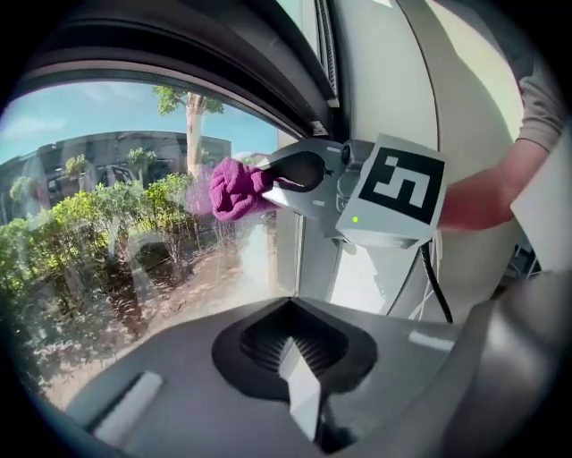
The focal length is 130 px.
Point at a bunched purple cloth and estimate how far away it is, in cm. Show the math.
Position in the image: (234, 189)
Endpoints: (209, 191), (271, 185)
Apparent size = √((271 − 209)² + (191 − 185)²) = 62 px
Physical size ≈ 7.1 cm
Depth = focal length × physical size / apparent size = 130 × 7.1 / 62 = 14.9 cm
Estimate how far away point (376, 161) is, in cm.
8.6
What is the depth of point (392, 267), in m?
0.361
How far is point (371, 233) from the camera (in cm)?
8.7
